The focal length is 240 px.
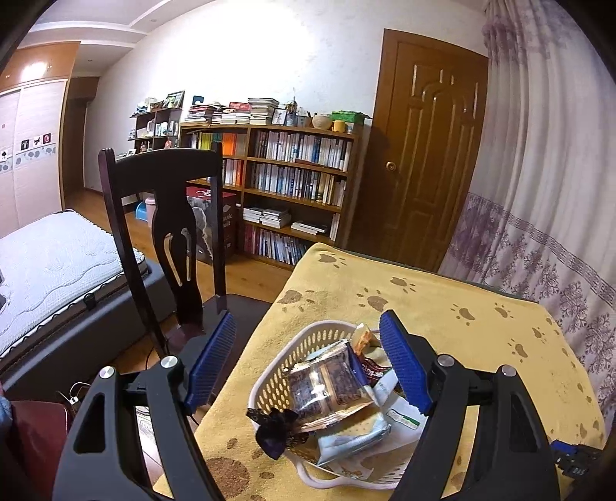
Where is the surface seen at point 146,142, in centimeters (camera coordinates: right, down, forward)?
(-191.5, -132.3, 215.8)

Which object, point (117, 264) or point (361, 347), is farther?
point (117, 264)

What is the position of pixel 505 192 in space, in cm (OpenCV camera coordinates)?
(119.2, -35.6, 100.4)

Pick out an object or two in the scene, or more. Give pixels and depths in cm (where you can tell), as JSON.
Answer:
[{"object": "dark wooden chair", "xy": [169, 216], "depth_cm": 56.6}, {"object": "clear brown-filled packet", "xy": [327, 385]}, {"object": "white basket", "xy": [283, 370], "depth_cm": 20.9}, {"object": "dark wrapper", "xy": [275, 428], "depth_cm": 12.5}]

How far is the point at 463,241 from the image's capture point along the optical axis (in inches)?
51.86

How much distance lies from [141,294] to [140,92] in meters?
3.37

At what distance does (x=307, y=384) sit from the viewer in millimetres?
173

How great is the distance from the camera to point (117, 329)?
80.8 cm

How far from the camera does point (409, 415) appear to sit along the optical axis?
0.15 metres

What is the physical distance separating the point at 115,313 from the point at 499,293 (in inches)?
58.05

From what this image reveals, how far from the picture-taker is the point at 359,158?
1630 millimetres

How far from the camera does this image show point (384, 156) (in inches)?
62.53

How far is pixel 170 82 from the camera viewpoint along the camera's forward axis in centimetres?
190.9

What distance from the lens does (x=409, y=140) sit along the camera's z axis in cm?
147.5

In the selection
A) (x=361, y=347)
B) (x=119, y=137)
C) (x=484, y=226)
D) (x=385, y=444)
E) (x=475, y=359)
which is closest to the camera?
(x=385, y=444)

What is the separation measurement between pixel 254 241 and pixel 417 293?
5.443 ft

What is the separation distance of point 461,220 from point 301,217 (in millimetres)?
1238

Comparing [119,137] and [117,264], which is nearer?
[117,264]
